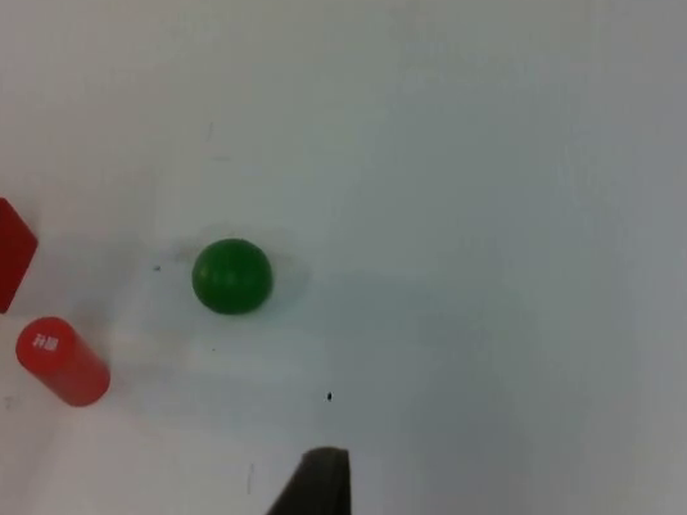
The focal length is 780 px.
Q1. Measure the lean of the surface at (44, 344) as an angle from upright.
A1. 88°.

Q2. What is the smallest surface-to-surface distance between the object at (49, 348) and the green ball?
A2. 61mm.

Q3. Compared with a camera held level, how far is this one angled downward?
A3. 61°.

